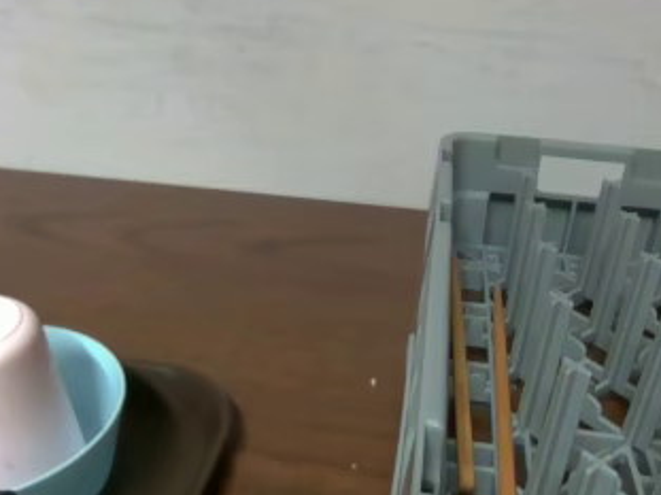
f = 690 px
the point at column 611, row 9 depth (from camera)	52.6 cm.
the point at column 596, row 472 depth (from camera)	21.2 cm.
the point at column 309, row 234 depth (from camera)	56.7 cm.
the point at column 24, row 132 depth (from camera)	65.5 cm.
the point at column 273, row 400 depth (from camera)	37.5 cm.
